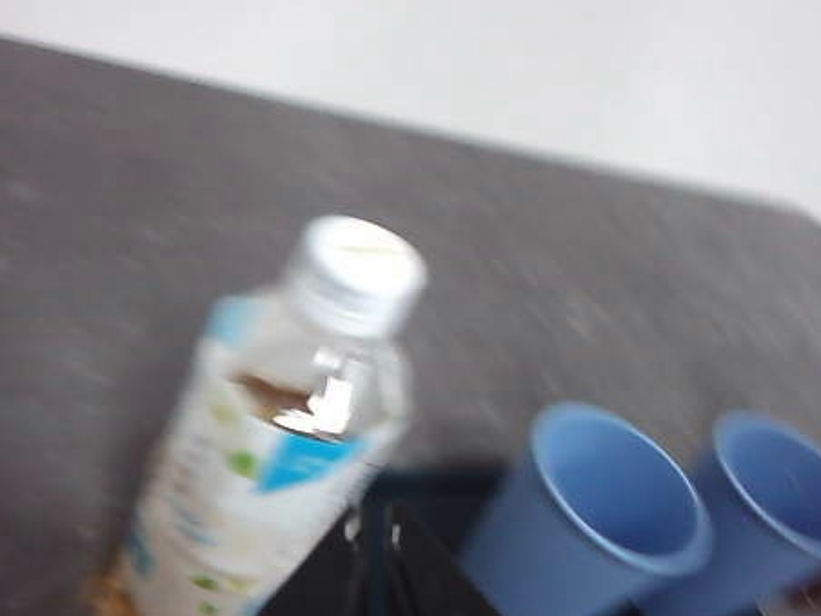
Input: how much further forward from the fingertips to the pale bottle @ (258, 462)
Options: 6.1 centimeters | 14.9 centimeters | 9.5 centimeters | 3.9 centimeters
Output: 9.5 centimeters
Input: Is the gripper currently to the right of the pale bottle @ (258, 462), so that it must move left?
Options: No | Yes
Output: Yes
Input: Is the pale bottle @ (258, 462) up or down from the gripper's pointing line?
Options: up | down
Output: down
